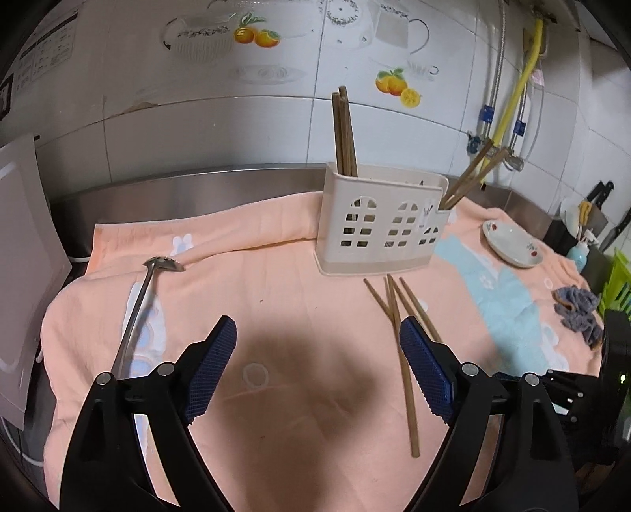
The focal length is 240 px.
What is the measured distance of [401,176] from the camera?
0.33 metres

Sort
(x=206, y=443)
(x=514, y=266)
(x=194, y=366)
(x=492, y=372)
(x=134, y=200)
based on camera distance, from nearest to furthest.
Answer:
1. (x=194, y=366)
2. (x=206, y=443)
3. (x=492, y=372)
4. (x=134, y=200)
5. (x=514, y=266)

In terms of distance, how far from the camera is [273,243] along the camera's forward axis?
0.37 metres

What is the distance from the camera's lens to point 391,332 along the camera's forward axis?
10.45 inches

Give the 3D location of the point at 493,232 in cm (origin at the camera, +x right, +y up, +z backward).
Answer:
(44.8, 5.8, -50.0)

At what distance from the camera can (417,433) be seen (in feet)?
0.55

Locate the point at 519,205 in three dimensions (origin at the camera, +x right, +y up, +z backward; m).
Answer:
(0.613, 0.149, -0.536)

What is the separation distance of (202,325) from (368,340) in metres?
0.18

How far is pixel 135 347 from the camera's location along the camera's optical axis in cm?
19.7

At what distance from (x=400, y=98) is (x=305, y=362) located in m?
0.42

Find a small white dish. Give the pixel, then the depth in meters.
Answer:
(513, 244), 0.470 meters

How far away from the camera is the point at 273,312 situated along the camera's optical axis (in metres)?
0.27

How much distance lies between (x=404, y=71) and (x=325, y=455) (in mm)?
524

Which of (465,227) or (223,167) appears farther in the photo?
(465,227)

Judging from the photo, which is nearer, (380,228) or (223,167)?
(380,228)

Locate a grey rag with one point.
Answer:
[578,315]

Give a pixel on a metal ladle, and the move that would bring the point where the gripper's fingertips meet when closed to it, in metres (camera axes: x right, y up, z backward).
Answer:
(137,307), offset (-0.198, -0.023, -0.078)

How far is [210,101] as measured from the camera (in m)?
0.27

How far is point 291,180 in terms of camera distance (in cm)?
35.4

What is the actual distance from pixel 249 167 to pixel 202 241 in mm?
130
